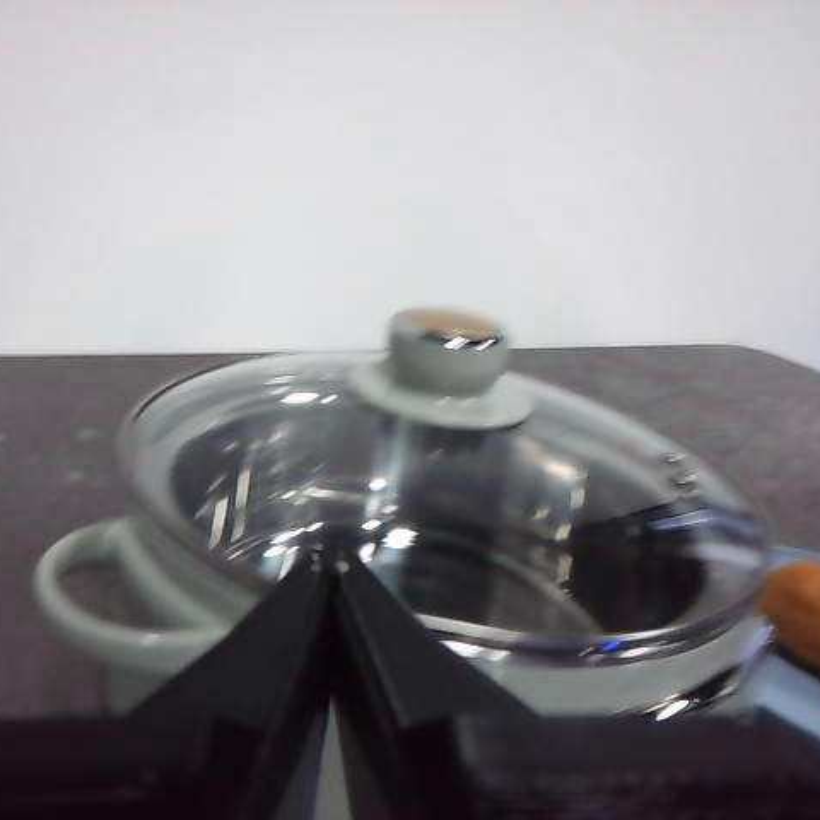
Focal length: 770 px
> Determine the physical width of the lid knob near x=446, y=351.
Maybe 4 cm.
> what is distance of the lid knob near x=446, y=351 to the camera
About 28 cm.
